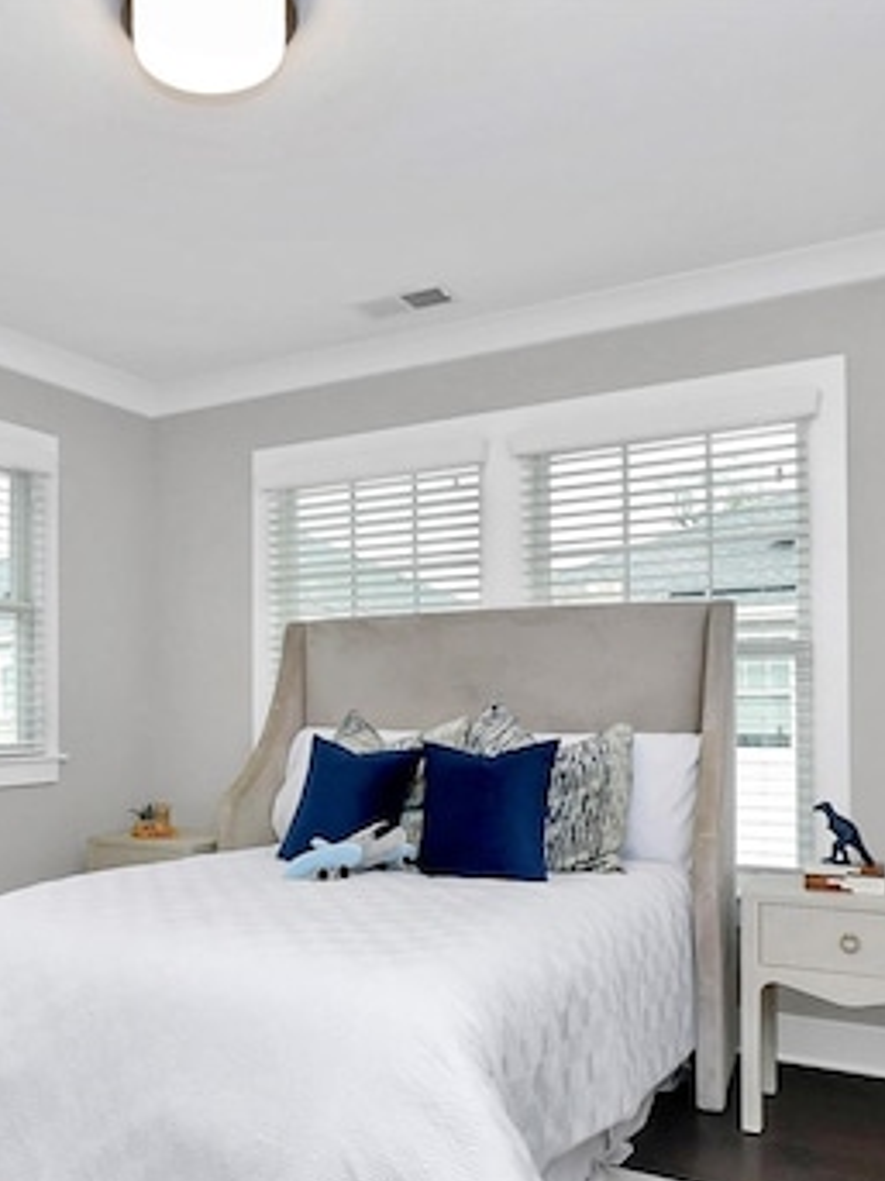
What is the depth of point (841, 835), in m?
3.066
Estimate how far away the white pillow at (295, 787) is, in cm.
391.0
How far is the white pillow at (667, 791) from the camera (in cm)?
331.4
